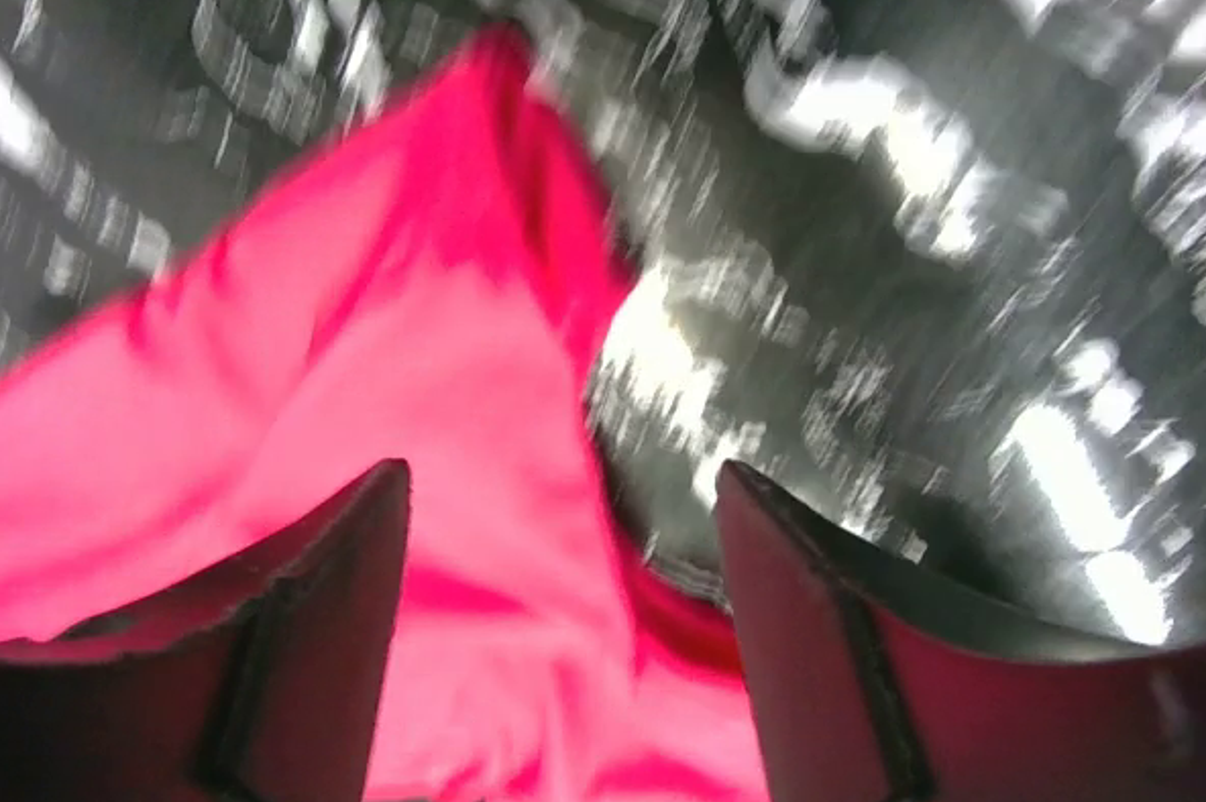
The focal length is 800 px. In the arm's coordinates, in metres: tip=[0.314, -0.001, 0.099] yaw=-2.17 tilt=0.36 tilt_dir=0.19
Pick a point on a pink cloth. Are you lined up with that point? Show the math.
Pink cloth: at (410, 302)
Spot straight below the gripper: (649, 258)
Gap right in the picture: about -0.066 m
Gap up in the picture: about -0.015 m
Picture right, in the arm's axes = (cos(yaw), sin(yaw)) = (cos(-2.17), sin(-2.17)) = (-0.564, -0.826)
Picture up, in the arm's axes = (-sin(yaw), cos(yaw)) = (0.826, -0.564)
Move = gap right * picture right + gap up * picture up = -0.066 * (-0.564, -0.826) + (-0.015) * (0.826, -0.564) = (0.025, 0.063) m
Goal = tip + move = (0.314, -0.001) + (0.025, 0.063) = (0.339, 0.062) m
Distance to move = sqrt(0.025^2 + 0.063^2) = 0.068 m
Lined up (within 0.02 m)? 0.068 >= 0.02, so no
